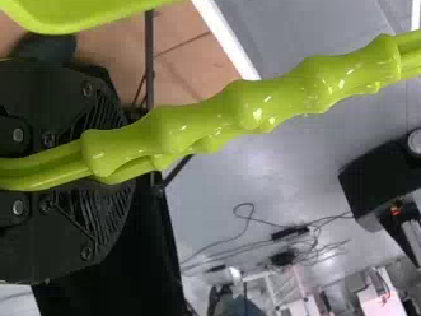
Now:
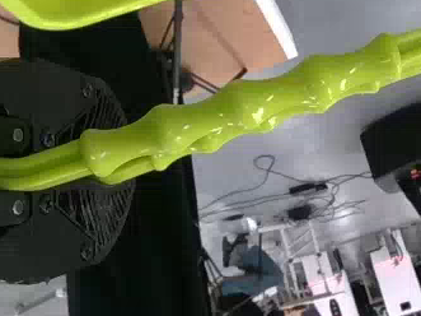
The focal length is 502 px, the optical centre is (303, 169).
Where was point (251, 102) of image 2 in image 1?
moved
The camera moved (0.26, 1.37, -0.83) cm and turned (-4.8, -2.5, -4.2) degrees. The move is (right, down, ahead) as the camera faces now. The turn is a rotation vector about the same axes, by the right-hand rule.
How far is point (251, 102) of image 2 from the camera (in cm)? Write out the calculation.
Same point in image 1: it moved, so can't triangulate
Estimated depth ≈ 15.6 cm
